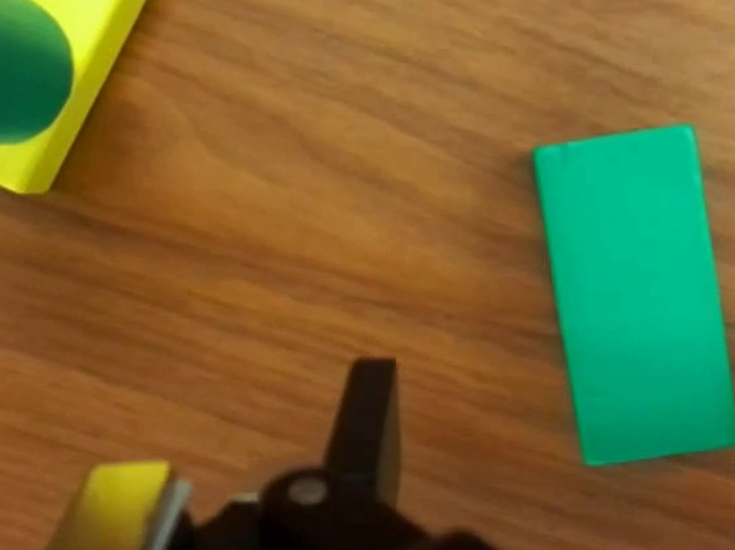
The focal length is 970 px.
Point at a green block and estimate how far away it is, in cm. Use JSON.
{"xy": [634, 269], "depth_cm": 16.9}
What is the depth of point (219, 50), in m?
0.199
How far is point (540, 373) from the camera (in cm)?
20.4
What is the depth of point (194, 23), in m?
0.199
